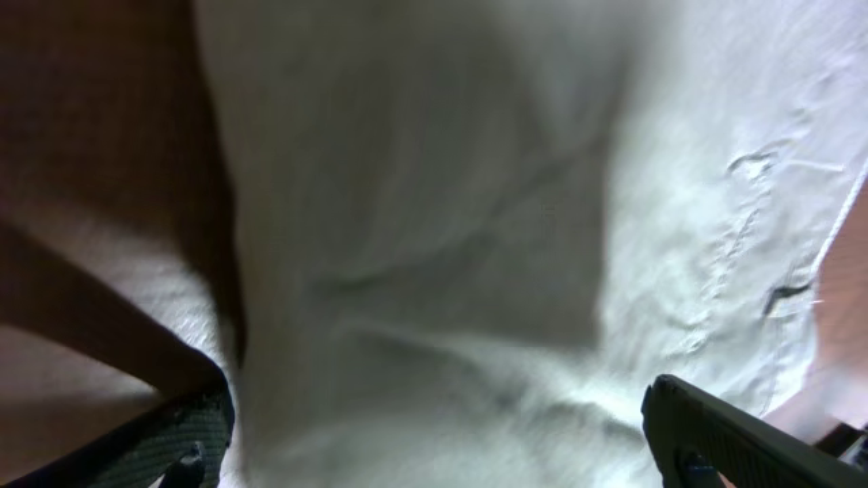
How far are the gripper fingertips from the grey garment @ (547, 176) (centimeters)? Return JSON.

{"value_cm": 6.8}

